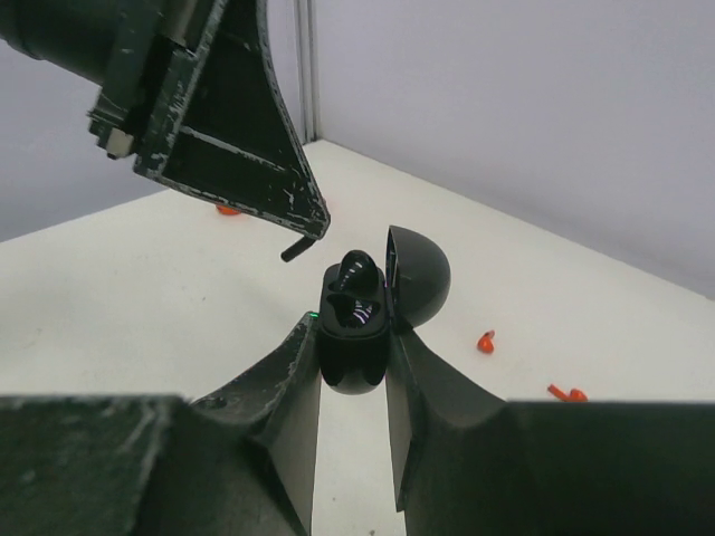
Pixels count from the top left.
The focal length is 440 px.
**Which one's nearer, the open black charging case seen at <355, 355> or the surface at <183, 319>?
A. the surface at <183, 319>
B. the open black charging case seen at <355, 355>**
B

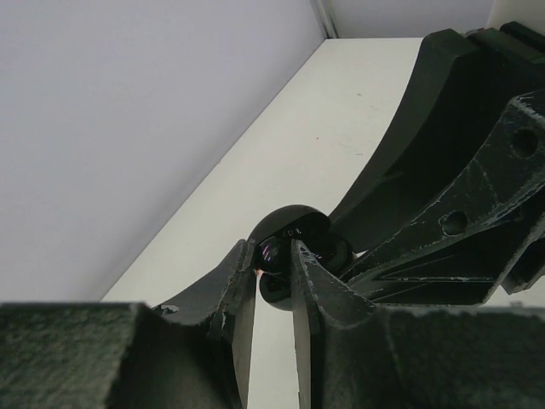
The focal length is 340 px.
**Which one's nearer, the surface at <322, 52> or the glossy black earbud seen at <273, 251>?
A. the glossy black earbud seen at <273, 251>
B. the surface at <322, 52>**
A

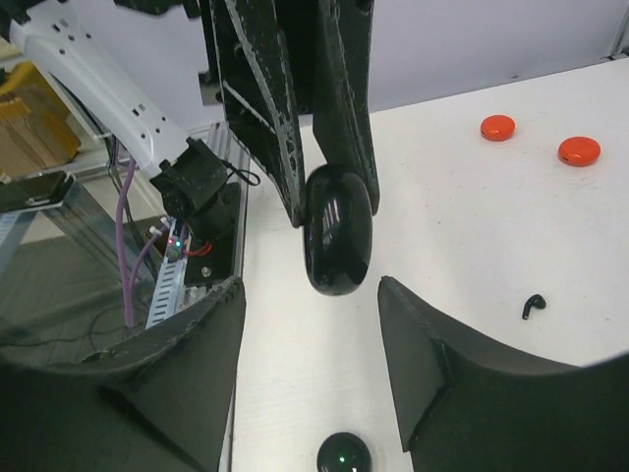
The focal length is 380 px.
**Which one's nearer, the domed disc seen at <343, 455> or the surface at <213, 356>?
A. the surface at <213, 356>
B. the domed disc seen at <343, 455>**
A

